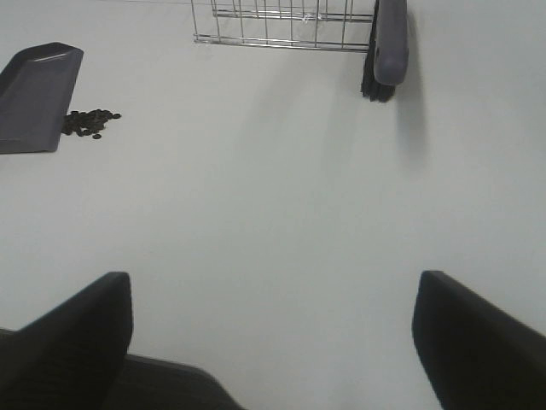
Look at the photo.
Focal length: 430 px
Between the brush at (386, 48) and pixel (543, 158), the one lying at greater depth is pixel (543, 158).
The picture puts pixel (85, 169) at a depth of 0.462 m.
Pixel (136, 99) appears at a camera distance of 0.534 m.
